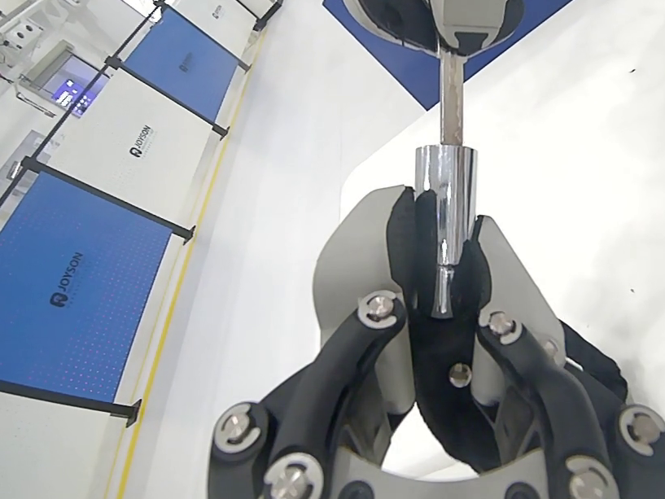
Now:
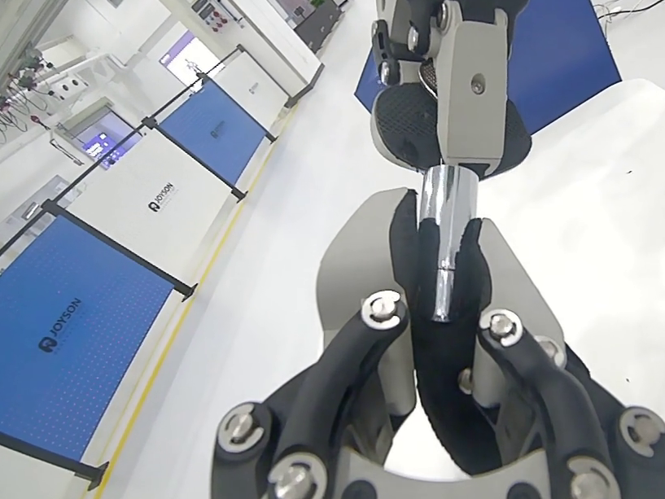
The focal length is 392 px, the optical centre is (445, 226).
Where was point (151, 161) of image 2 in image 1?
[124, 104]
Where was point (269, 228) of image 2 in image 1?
[257, 163]
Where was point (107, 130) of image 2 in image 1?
[73, 76]
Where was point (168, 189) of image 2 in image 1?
[146, 132]
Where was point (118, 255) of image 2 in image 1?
[110, 205]
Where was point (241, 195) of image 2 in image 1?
[223, 132]
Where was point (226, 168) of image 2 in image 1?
[203, 104]
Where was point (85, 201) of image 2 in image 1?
[65, 153]
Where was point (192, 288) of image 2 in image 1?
[191, 231]
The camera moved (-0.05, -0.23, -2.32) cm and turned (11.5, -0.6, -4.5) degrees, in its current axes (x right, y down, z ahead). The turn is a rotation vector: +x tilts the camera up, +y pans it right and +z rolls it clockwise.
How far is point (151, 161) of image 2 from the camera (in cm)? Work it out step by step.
In image 1: (124, 104)
Lens distortion: too large to triangulate
Depth by eye ≈ 349.6 cm
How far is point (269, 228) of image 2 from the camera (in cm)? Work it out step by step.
In image 1: (257, 163)
Lens distortion: small
Without the rotation = (257, 163) rotated by (-11.5, 0.6, 4.5) degrees = (267, 228)
Disparity in x = 267 − 269 = -2 px, too small to triangulate
Depth by eye ≈ 313.0 cm
